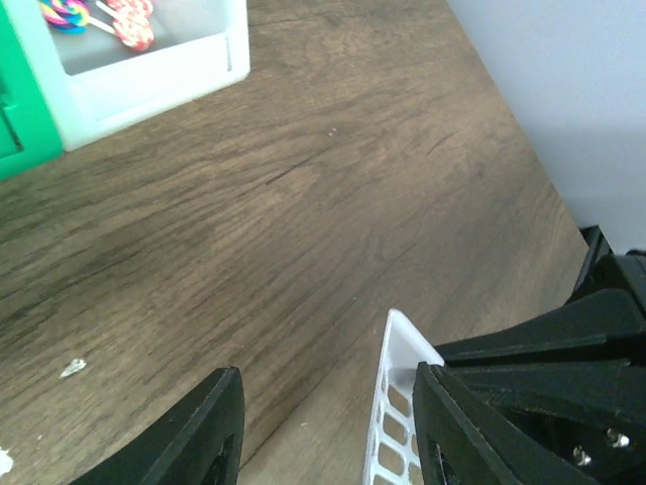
Give me the range from the camera to the table located at <303, 202>. Give it in inches. Digits only. (Use "none" if it's out of view.)
=> 11.1
What's the depth of the surface at <62, 181> in this frame, in inches? Digits only.
=> 7.7
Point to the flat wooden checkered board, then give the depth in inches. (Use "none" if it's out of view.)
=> none
